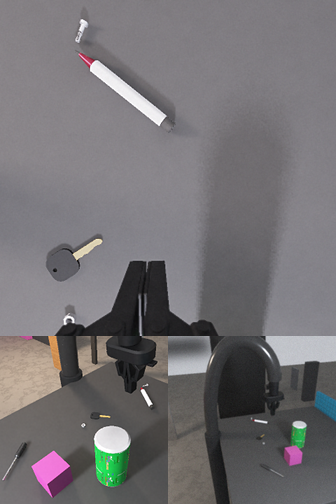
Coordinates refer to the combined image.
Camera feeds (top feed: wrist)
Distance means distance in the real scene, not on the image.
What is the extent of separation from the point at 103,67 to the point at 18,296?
0.782ft

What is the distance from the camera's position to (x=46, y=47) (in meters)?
0.226

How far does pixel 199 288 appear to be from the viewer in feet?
0.780

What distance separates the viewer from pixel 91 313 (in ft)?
0.770

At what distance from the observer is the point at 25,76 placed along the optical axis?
22.6cm

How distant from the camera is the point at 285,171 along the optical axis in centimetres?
23.7

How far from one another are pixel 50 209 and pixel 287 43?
11.40 inches

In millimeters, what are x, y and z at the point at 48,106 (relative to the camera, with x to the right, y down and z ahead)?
(-116, -60, 227)

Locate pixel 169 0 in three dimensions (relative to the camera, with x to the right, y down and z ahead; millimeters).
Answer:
(1, -165, 228)

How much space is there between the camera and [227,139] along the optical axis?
23.4cm

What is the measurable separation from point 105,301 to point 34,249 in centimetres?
8.7

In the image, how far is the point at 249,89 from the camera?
234 millimetres

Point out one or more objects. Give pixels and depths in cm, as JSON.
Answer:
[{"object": "marker", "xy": [128, 93], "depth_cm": 21.8}, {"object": "key", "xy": [67, 261], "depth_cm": 22.9}, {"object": "nut", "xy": [70, 316], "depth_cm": 22.9}, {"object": "bolt", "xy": [81, 29], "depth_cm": 22.1}]

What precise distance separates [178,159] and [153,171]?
2.8 centimetres

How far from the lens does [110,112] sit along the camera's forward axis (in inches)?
9.04
